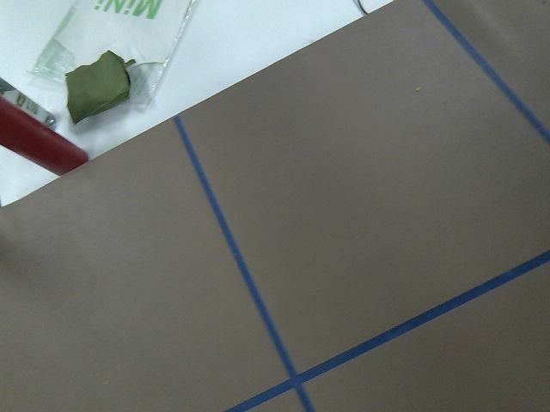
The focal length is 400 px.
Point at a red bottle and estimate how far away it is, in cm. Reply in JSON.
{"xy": [23, 135], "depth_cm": 58.8}
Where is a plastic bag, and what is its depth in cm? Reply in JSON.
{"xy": [142, 30], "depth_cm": 79.1}
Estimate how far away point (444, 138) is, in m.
0.497
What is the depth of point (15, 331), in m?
0.537
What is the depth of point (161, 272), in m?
0.520
